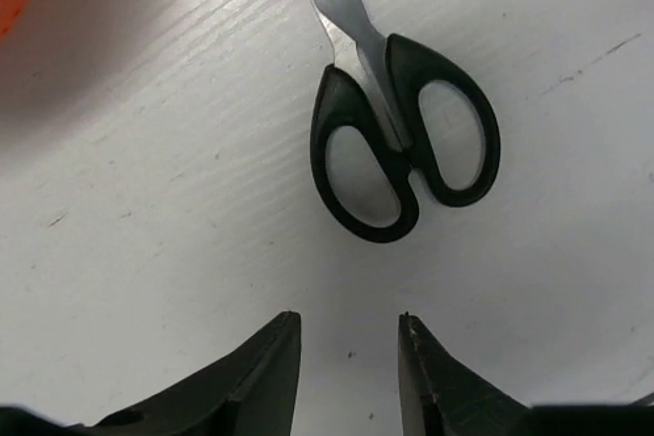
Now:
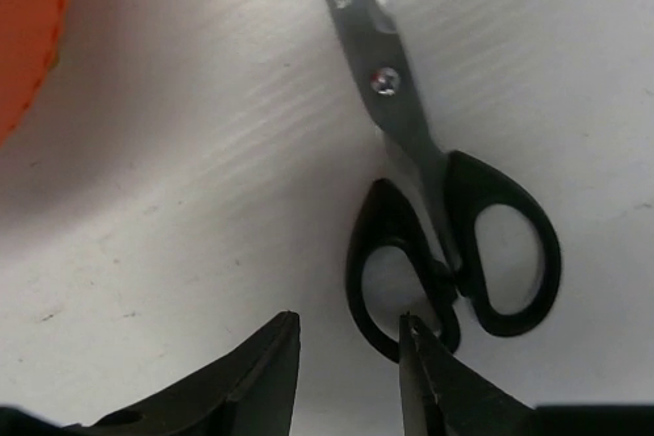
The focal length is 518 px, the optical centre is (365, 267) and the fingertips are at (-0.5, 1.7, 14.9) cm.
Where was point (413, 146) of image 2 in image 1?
[356, 33]
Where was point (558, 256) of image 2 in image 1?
[496, 130]
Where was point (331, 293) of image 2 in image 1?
[301, 180]
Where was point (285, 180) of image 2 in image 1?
[251, 75]
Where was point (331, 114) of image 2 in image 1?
[284, 10]
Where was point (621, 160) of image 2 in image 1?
[540, 37]
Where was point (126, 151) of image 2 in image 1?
[115, 57]
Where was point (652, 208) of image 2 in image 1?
[574, 81]
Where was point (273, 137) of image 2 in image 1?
[237, 34]
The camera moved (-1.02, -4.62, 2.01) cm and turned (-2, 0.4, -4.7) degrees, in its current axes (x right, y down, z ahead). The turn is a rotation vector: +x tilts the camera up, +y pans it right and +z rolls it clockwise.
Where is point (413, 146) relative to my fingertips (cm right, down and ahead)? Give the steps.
Match in image 1: (356, 33)
Lens distortion: small
Without the rotation = (356, 33) rotated by (2, -0.4, 4.7) degrees = (372, 11)
Disparity in y = 11 - 146 = -135 px
Pixels from centre = 11 - 267 = -256 px
Depth = (focal length * move down - pixels from centre * move ahead) / disparity = (518 * (-4.62) - (-256) * 2.01) / (-135) = (-2393.16 - (-514.56)) / (-135) = -1878.6 / (-135) = 13.9 cm
Right of the camera = (x - centre x) * depth / focal length = (413 - 365) * 13.9 / 518 = 1.3 cm
Down from the camera = (y - centre y) * depth / focal length = (146 - 267) * 13.9 / 518 = -3.2 cm
From the fingertips = (right, down, depth) - fingertips = (1.3, -3.2, 13.9) - (-0.5, 1.7, 14.9) = (1.8, -4.9, -1.0) cm
Between the fingers? no
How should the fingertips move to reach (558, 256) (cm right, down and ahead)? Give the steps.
Match in image 1: (496, 130)
Lens distortion: small
Without the rotation = (496, 130) rotated by (2, -0.4, 4.7) degrees = (505, 122)
Disparity in y = 122 - 256 = -134 px
Pixels from centre = 122 - 267 = -145 px
Depth = (focal length * move down - pixels from centre * move ahead) / disparity = (518 * (-4.62) - (-145) * 2.01) / (-134) = (-2393.16 - (-291.45)) / (-134) = -2101.71 / (-134) = 15.7 cm
Right of the camera = (x - centre x) * depth / focal length = (558 - 365) * 15.7 / 518 = 5.8 cm
Down from the camera = (y - centre y) * depth / focal length = (256 - 267) * 15.7 / 518 = -0.3 cm
From the fingertips = (right, down, depth) - fingertips = (5.8, -0.3, 15.7) - (-0.5, 1.7, 14.9) = (6.3, -2.0, 0.8) cm
Between the fingers? no
